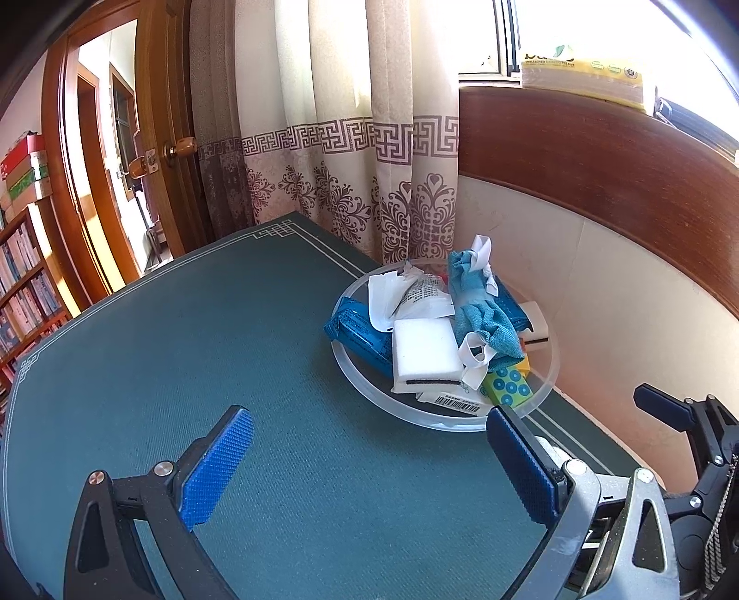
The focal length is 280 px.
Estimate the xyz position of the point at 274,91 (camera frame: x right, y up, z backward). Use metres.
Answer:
(-0.220, 0.532, -0.454)

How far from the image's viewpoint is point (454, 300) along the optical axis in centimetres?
22.1

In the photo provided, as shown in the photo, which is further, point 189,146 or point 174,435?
point 189,146

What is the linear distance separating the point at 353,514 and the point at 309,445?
67 mm

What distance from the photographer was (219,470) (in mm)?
79

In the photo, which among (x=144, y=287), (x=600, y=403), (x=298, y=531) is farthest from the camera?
(x=144, y=287)

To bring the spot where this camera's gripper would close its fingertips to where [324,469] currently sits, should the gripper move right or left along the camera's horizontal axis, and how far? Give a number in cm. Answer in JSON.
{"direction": "left", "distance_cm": 3.6}

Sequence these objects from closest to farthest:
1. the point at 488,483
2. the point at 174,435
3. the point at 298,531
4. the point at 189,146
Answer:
the point at 298,531
the point at 488,483
the point at 174,435
the point at 189,146

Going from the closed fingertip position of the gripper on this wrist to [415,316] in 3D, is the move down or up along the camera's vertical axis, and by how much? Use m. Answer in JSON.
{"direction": "up", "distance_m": 0.042}

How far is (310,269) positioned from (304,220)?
0.19m

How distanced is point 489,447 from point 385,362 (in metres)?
0.11

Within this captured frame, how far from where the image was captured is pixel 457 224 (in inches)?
13.60

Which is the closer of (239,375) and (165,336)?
(239,375)

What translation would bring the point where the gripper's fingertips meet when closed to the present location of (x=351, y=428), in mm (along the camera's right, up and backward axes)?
(-16, -49, -93)

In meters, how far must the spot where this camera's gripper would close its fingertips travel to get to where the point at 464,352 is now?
0.08

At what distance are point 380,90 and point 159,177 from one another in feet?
1.71

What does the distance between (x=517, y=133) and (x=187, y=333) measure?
1.443ft

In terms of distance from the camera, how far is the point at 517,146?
217mm

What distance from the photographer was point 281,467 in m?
0.20

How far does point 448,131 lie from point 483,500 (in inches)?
13.58

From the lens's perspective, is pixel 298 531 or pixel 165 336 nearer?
pixel 298 531

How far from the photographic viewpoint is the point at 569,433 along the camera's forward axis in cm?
20.1

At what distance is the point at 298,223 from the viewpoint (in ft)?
1.72

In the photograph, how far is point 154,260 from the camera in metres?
2.35

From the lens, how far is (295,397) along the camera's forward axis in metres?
0.24

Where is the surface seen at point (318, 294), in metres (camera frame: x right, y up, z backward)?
(-0.068, 0.039, -0.355)

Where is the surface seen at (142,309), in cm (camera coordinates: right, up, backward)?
(-36.3, 2.6, -34.4)
